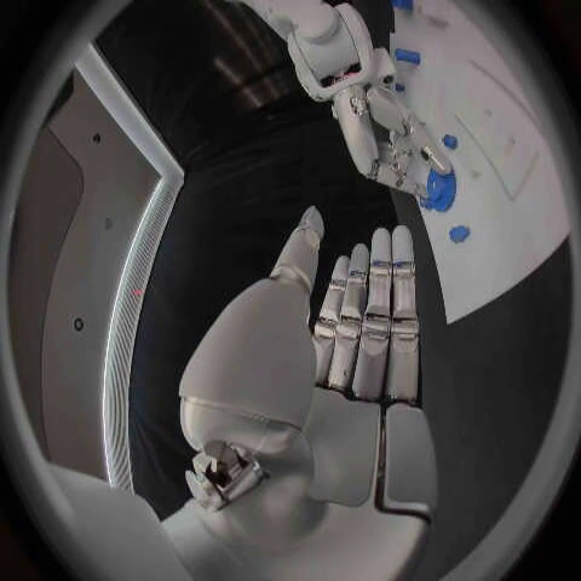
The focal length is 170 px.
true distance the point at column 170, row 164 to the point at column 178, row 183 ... 209 millimeters.
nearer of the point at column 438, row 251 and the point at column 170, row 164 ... The point at column 438, row 251.
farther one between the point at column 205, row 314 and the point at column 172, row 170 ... The point at column 172, row 170.
